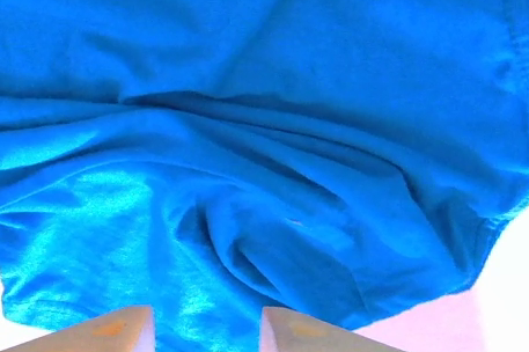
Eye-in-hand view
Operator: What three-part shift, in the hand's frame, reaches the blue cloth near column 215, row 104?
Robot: Right by 0.1 inches; up by 0.6 inches; forward by 3.7 inches.
